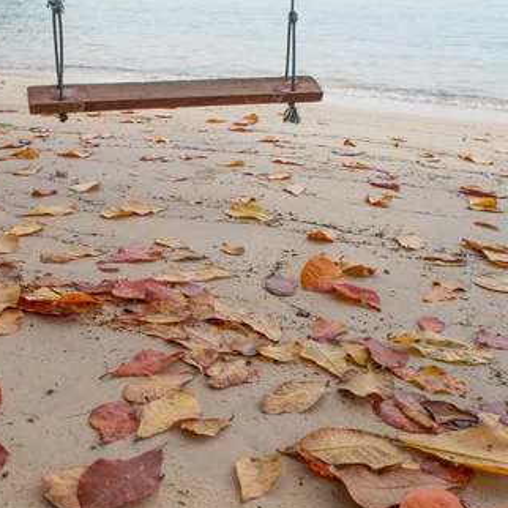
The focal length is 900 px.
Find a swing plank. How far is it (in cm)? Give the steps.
Location: (171, 93)
Edges: (29, 100), (319, 90)
Size in the image = sqrt((319 - 29)^2 + (100 - 90)^2) = 290 px
Real size ≈ 68.1 cm
Depth = focal length * real size / size in the image = 900 * 68.1 / 290 = 211.3 cm
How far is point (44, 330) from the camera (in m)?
1.442
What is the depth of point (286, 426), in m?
1.181
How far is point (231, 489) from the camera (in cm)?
105.7
